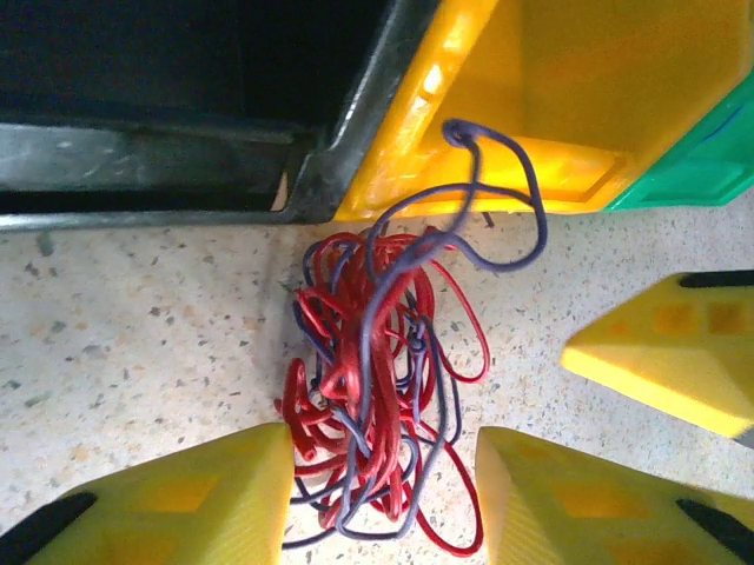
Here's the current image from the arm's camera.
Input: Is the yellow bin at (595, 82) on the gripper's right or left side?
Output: right
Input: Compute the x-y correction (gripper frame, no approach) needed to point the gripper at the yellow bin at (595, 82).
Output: right by 7.7 cm; up by 6.2 cm
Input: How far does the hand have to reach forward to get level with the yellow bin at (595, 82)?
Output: approximately 11.6 cm
